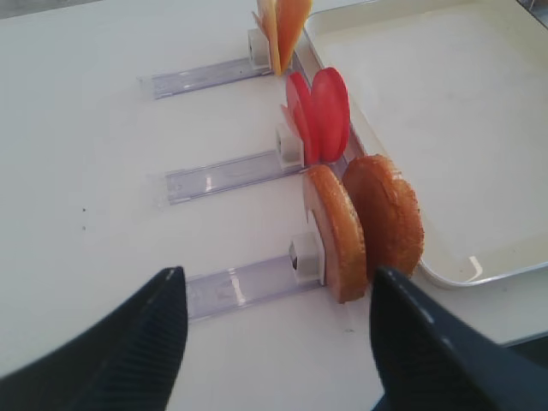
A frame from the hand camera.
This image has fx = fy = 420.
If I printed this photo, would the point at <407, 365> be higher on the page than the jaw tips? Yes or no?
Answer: no
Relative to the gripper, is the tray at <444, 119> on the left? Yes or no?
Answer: no
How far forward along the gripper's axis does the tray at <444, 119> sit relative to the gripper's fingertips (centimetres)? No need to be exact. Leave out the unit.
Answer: 31
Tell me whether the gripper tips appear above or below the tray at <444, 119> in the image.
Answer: below
